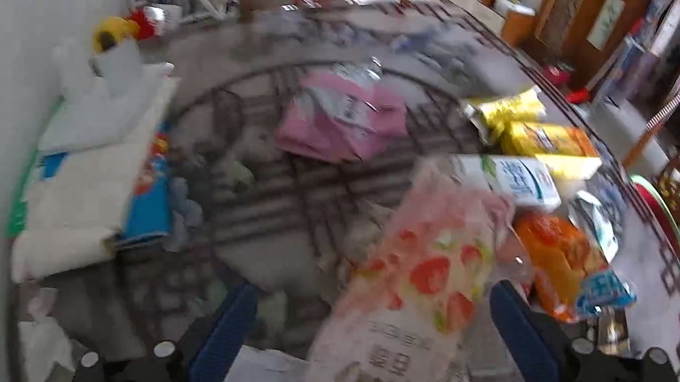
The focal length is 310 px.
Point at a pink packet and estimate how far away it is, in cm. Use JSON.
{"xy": [347, 115], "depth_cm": 24.6}
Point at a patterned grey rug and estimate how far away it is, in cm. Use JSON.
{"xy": [288, 206], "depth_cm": 25.9}
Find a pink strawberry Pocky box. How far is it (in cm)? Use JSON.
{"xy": [402, 315], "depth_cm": 13.4}
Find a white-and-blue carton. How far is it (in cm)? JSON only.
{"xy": [520, 179], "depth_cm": 26.2}
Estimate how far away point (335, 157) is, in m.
0.28
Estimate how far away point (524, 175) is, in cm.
26.5
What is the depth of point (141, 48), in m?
0.40
